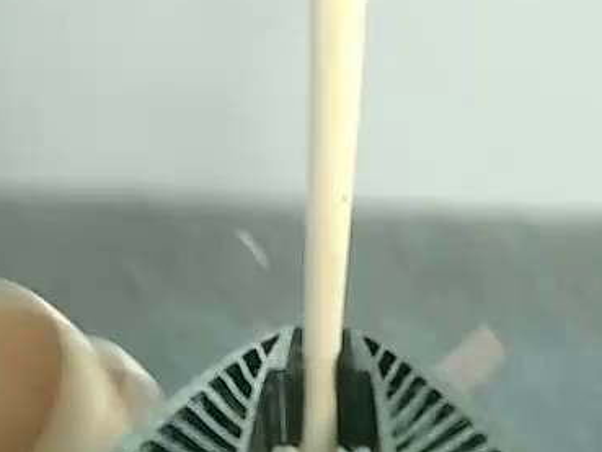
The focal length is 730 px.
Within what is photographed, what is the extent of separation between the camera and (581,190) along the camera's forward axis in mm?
469

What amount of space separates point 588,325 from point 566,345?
1.9 centimetres

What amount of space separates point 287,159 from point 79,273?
0.490 ft

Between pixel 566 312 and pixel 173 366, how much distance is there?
21.6 cm

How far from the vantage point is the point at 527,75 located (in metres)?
0.431

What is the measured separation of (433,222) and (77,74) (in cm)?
24.4

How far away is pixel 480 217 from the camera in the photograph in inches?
18.10

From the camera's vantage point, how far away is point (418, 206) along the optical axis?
0.474 meters

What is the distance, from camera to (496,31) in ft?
1.364

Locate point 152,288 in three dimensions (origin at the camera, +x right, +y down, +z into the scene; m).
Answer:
(-0.087, 0.037, 0.451)

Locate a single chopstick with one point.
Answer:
(338, 53)

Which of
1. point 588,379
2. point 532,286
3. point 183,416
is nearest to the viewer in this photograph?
point 183,416

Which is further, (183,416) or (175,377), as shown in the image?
(175,377)

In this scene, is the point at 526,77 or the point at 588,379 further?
the point at 526,77

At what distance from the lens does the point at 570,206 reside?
0.458 m

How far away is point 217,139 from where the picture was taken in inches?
19.63

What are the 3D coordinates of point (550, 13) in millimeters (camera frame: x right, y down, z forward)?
(142, -121, 404)

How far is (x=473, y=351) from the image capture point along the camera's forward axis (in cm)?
38.7
